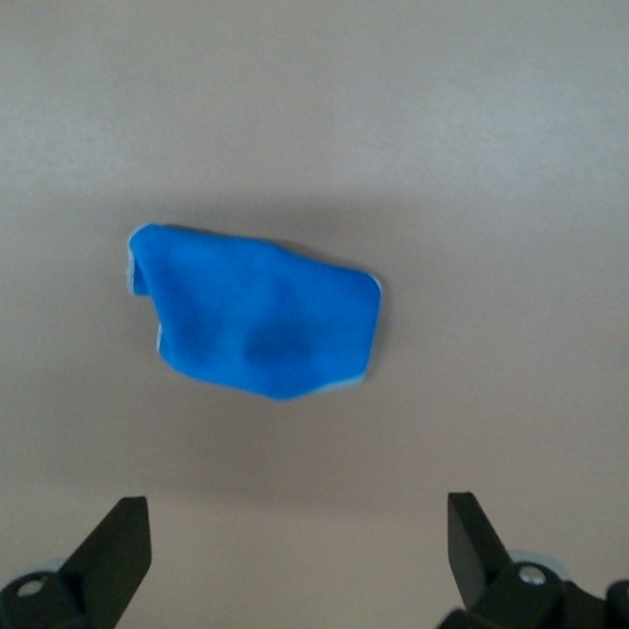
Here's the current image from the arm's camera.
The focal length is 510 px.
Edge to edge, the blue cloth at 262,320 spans 131 mm.
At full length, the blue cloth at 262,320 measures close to 224 mm.
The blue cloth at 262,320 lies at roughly 436 mm from the camera.
